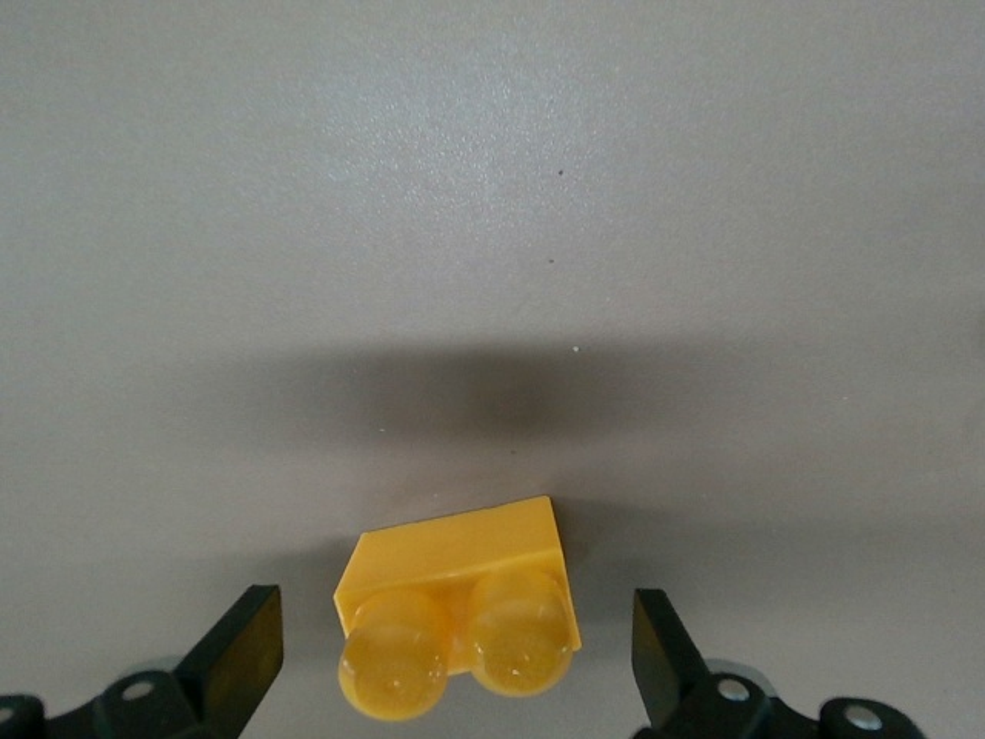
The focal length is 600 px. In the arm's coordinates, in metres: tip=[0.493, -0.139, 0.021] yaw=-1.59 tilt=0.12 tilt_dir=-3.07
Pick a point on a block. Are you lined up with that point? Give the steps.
Block: pixel (456, 593)
Spot straight below the gripper: (459, 601)
Offset right in the image ≈ 0.000 m
Offset up in the image ≈ 0.006 m
Image right, in the arm's axes = (cos(yaw), sin(yaw)) = (cos(-1.59), sin(-1.59)) = (-0.019, -1.000)
Image up, in the arm's axes = (-sin(yaw), cos(yaw)) = (1.000, -0.019)
Move = offset right * image right + offset up * image up = 0.000 * (-0.019, -1.000) + 0.006 * (1.000, -0.019) = (0.006, 0.000) m
Goal = tip + move = (0.493, -0.139) + (0.006, 0.000) = (0.499, -0.139) m
Length of the move = sqrt(0.006^2 + 0.000^2) = 0.006 m
Lined up (within 0.02 m)? 0.006 < 0.02, so yes
